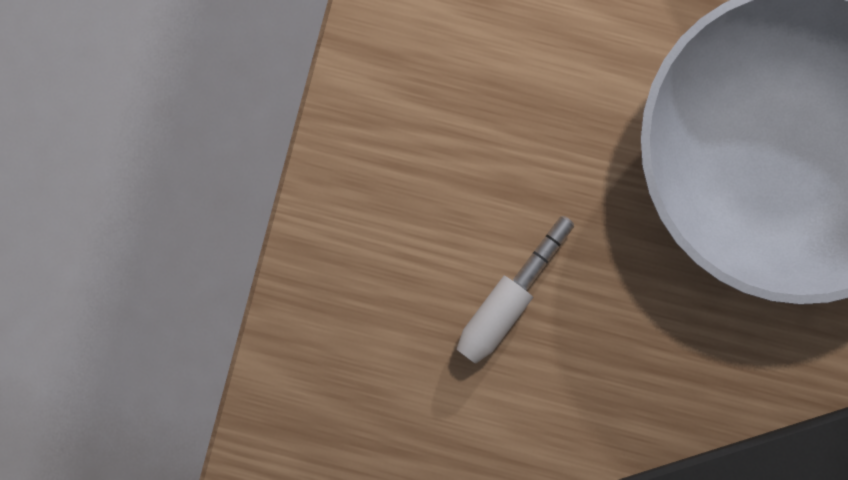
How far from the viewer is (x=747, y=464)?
474 mm

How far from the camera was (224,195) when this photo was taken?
4.199 ft

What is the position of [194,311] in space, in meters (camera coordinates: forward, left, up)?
(1.274, 0.217, -0.068)

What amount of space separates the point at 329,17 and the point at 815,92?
0.179m

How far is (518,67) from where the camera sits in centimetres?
49.3

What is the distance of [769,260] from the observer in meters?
0.476

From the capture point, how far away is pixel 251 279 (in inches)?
50.20

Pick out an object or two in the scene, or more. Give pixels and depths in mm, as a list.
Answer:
- plug [509, 298]: 475 mm

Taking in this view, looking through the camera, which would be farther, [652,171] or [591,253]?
[591,253]

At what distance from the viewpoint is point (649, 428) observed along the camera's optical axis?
1.591 ft

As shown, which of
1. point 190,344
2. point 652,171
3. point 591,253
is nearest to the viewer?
point 652,171

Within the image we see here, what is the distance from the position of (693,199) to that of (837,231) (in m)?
0.053

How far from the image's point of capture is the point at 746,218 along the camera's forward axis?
48.5 cm

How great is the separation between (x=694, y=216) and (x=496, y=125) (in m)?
0.078

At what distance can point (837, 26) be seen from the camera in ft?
1.554

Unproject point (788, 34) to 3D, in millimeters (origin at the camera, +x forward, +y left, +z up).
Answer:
(480, -130, 73)

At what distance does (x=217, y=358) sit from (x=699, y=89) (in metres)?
0.858

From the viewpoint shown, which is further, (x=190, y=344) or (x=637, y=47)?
(x=190, y=344)
